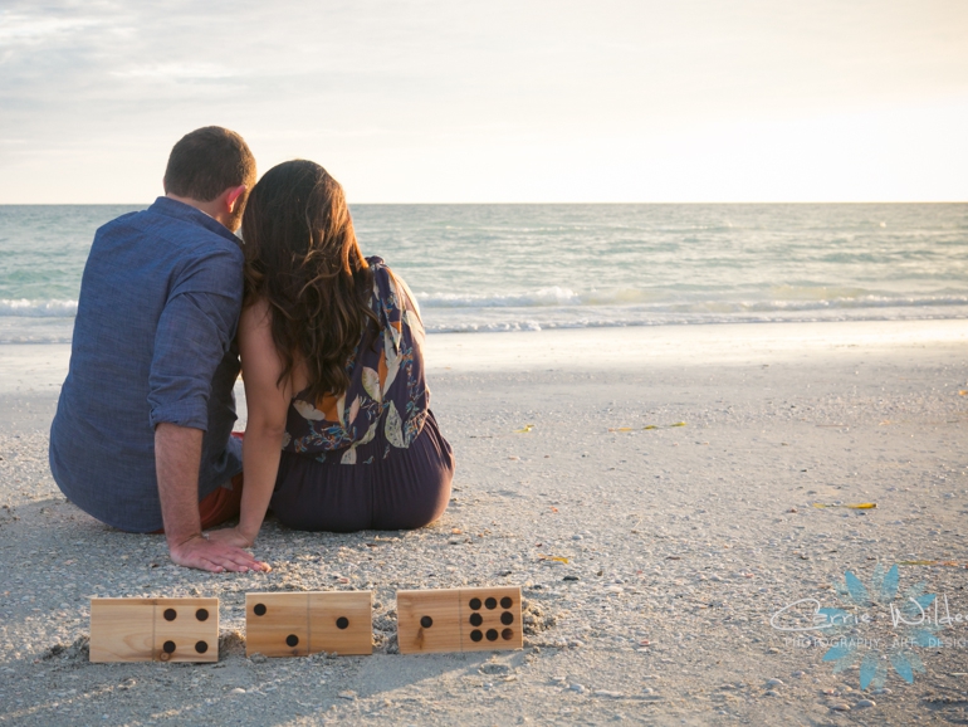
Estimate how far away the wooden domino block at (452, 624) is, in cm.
239.5
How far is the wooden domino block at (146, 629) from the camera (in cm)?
231.6
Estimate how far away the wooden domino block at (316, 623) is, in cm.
236.5
